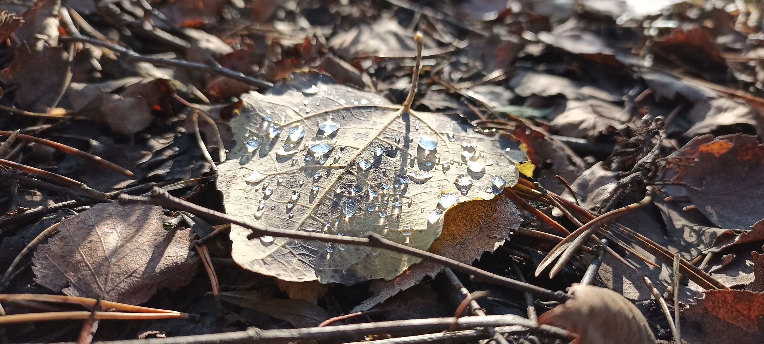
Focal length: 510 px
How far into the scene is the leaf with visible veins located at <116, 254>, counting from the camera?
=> 9.5 centimetres
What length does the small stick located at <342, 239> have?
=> 7.6 centimetres
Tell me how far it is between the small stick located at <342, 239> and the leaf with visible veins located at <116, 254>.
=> 4.5 centimetres
